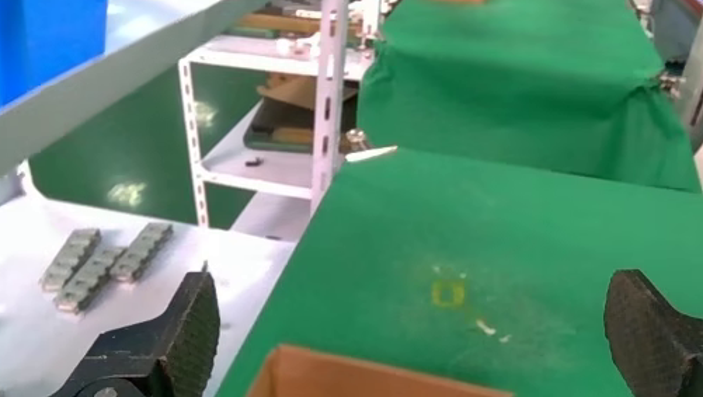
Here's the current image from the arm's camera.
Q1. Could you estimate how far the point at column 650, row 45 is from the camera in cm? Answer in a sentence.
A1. The depth of the point at column 650, row 45 is 134 cm.

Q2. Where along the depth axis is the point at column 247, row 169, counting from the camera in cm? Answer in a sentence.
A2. By my estimate, the point at column 247, row 169 is 167 cm from the camera.

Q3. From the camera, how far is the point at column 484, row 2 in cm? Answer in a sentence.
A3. From where the picture was taken, the point at column 484, row 2 is about 153 cm away.

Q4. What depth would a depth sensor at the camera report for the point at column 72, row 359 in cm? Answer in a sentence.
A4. From the lens, the point at column 72, row 359 is about 63 cm away.

